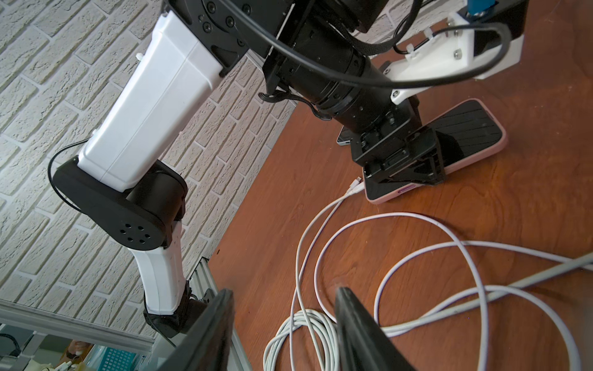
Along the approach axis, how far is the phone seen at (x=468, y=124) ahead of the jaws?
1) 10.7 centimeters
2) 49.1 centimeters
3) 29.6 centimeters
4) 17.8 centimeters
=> 4) 17.8 centimeters
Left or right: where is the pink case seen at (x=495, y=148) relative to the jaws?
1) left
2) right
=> 2) right
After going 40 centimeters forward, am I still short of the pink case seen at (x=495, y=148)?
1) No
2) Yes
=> 1) No
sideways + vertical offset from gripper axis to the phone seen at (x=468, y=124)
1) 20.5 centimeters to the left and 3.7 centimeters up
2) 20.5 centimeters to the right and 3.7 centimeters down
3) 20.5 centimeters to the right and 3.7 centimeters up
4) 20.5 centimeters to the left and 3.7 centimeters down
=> 3) 20.5 centimeters to the right and 3.7 centimeters up
